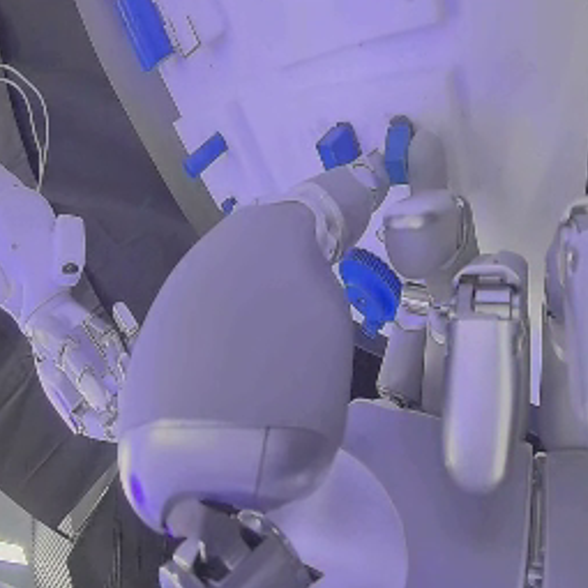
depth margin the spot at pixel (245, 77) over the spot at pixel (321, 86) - 49 mm.
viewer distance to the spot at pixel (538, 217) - 105 mm.
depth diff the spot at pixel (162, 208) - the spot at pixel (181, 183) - 620 mm.
